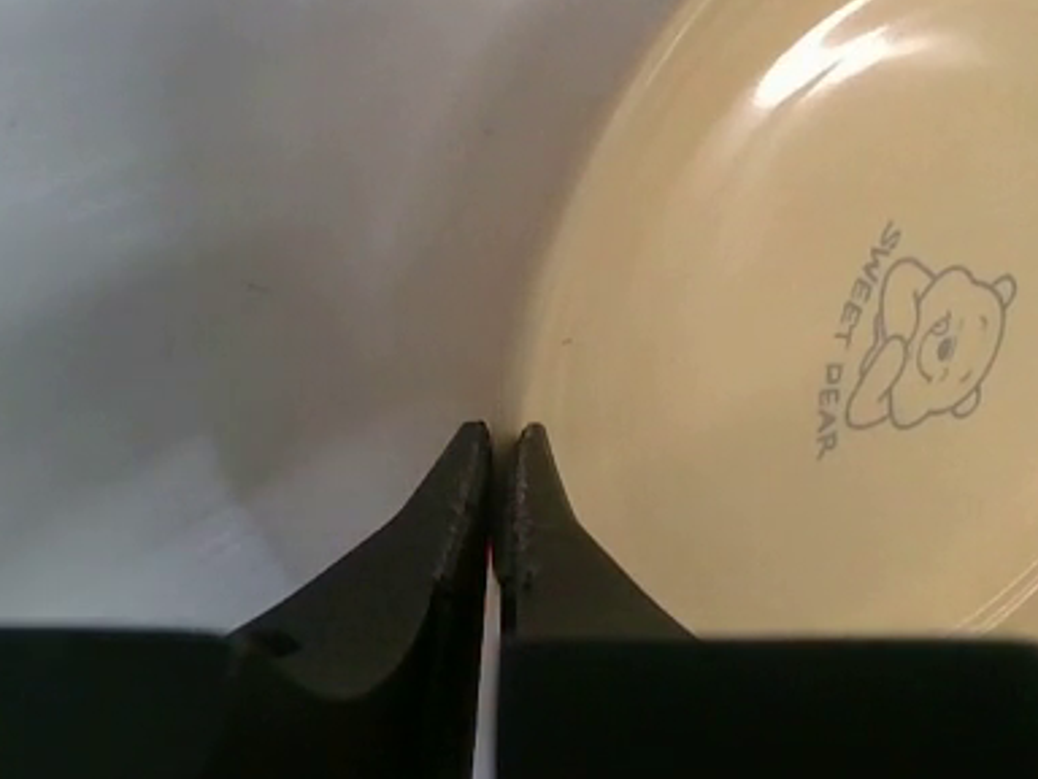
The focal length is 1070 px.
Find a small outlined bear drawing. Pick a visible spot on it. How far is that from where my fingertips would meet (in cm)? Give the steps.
Where the fingertips would meet: pixel (500, 443), depth: about 14.9 cm
Small outlined bear drawing: pixel (936, 320), depth: about 19.9 cm
Forward = object depth - fingertip depth = 19.9 - 14.9 = 5.0 cm
Right of the fingertips: about 8.0 cm
Down from the fingertips: about -1.7 cm
Straight-line distance = sqrt(forward^2 + right^2 + down^2) = sqrt(5.0^2 + 8.0^2 + (-1.7)^2) = 9.6 cm
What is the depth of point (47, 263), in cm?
15.3
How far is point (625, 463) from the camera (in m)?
0.175
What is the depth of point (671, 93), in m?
0.156
